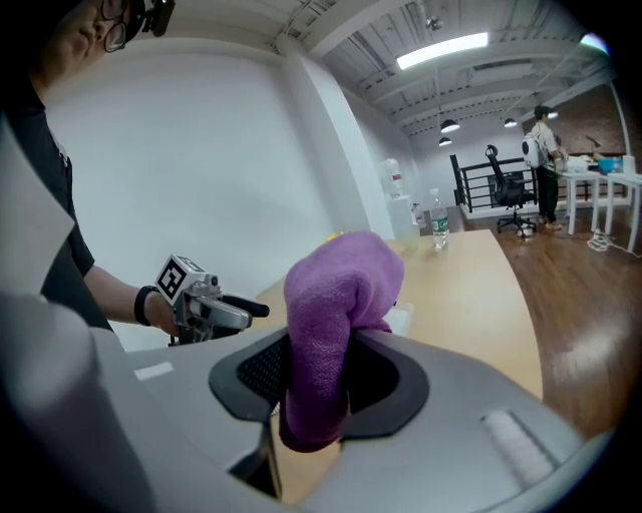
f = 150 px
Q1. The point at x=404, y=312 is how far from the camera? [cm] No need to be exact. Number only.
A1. 26

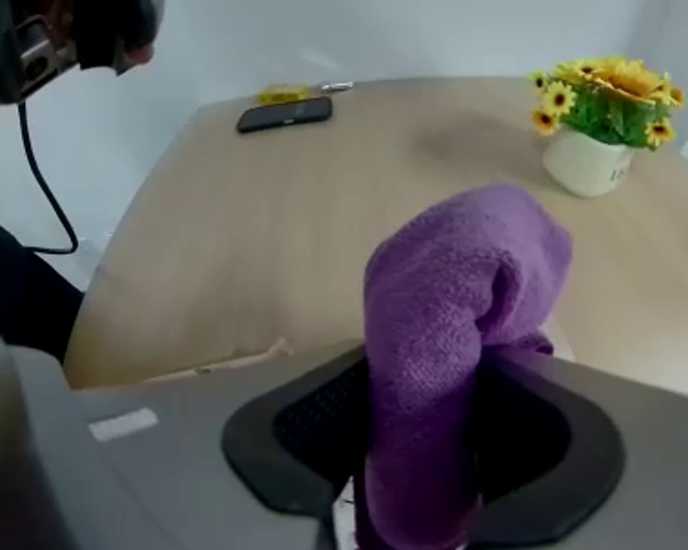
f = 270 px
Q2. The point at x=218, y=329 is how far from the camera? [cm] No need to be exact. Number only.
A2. 26

